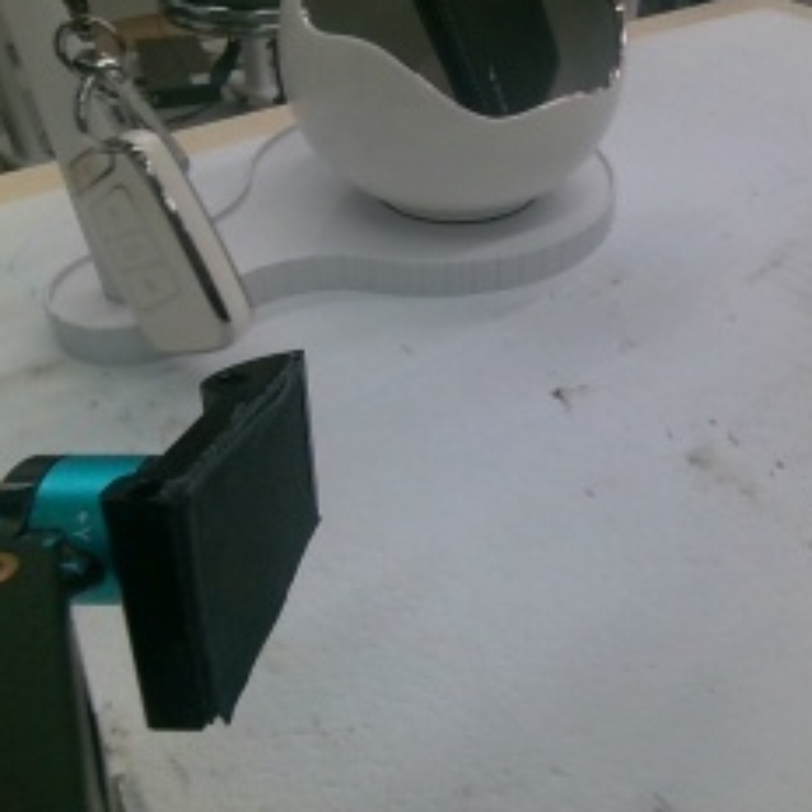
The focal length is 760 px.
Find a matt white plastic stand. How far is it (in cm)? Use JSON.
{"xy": [316, 236], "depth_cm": 30.4}
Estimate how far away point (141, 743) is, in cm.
16.7
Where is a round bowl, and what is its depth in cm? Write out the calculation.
Location: (449, 75)
Edges: (288, 96), (617, 96)
Span in the image = 617 - 288 = 329 px
Actual span: about 12.3 cm
Depth = focal length * actual span / span in the image = 760 * 12.3 / 329 = 28.4 cm
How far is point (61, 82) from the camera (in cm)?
21.9
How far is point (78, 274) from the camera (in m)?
0.275
